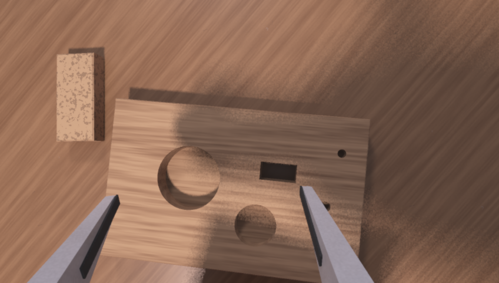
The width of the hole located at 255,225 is 0.02 m.
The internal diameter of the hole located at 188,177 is 0.04 m.
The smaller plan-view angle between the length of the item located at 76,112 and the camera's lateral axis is 89 degrees.
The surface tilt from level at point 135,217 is 0 degrees.
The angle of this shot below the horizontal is 84 degrees.
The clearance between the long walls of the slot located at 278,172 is 0.01 m.
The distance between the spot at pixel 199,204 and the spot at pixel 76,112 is 0.09 m.
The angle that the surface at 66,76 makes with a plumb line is 90 degrees.
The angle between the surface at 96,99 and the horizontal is 88 degrees.
